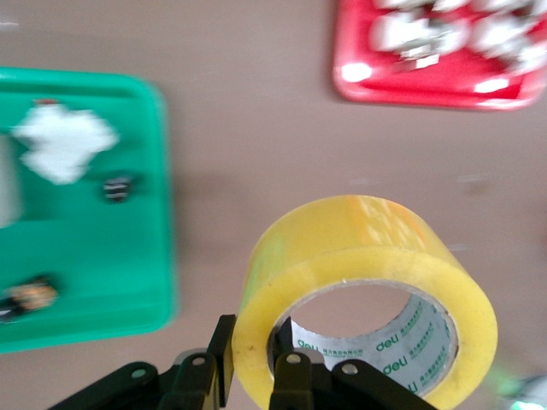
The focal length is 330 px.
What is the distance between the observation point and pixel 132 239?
434mm

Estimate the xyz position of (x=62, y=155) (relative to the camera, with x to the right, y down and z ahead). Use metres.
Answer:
(-0.228, -0.057, 0.351)

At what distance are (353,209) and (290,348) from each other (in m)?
0.06

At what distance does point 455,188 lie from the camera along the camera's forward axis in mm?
556

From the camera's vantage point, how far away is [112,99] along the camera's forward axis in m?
0.38

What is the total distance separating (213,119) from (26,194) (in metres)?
0.23

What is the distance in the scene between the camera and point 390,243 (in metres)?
0.12

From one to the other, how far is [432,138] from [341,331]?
0.36 m

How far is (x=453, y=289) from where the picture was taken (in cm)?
12.1

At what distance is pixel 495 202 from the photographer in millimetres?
591

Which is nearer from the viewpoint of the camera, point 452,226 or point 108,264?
point 108,264

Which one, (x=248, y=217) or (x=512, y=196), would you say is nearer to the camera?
(x=248, y=217)

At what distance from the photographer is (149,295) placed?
0.46m

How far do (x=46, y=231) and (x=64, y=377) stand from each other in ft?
0.73

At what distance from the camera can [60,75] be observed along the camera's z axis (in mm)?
342

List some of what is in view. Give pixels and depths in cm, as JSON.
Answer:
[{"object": "tape", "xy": [359, 248], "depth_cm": 11.4}]

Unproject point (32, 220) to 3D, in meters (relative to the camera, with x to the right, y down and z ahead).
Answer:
(-0.292, 0.015, 0.394)

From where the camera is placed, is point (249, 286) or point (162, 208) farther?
point (162, 208)
